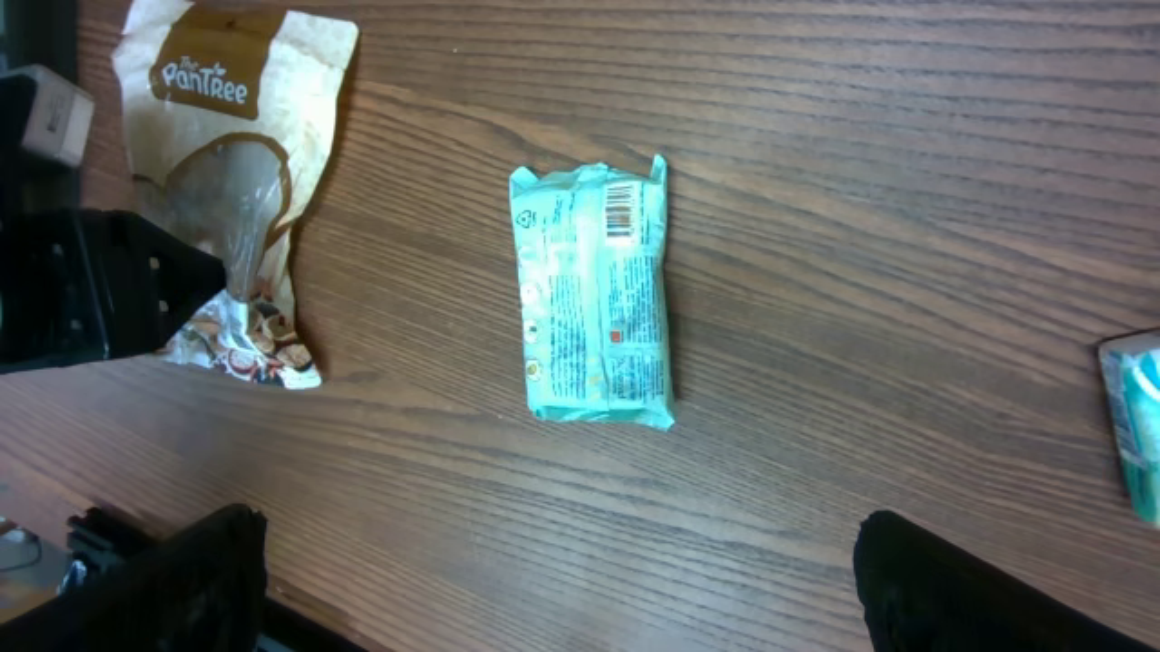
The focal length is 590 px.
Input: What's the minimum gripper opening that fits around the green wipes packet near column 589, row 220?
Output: 7.0 cm
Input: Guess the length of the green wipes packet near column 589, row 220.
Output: 12.5 cm
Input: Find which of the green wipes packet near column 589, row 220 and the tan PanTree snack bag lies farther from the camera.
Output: the tan PanTree snack bag
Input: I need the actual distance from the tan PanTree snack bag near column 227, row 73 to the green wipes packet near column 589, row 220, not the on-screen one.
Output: 21.8 cm
